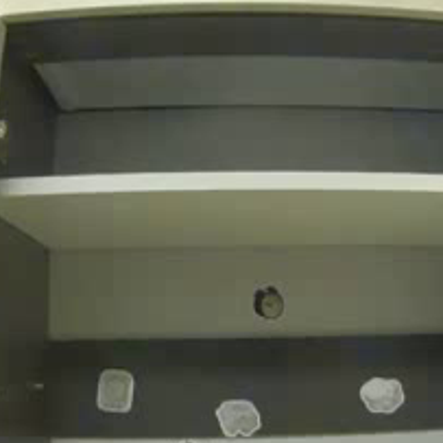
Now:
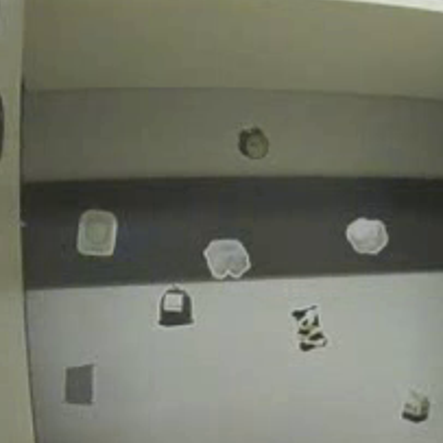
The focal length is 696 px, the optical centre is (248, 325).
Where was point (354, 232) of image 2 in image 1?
[368, 392]
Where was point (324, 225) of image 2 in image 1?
[338, 384]
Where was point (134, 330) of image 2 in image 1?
out of view
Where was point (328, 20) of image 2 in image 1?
[307, 201]
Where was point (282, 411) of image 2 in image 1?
out of view
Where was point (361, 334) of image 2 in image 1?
out of view
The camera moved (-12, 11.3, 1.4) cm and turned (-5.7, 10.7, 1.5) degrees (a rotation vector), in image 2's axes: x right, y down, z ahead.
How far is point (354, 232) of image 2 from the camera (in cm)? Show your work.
Same point in image 1: (368, 392)
Lens distortion: too large to triangulate
Estimated depth ≈ 71.5 cm
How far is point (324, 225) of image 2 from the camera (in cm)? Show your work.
Same point in image 1: (338, 384)
Lens distortion: too large to triangulate
Estimated depth ≈ 70.7 cm
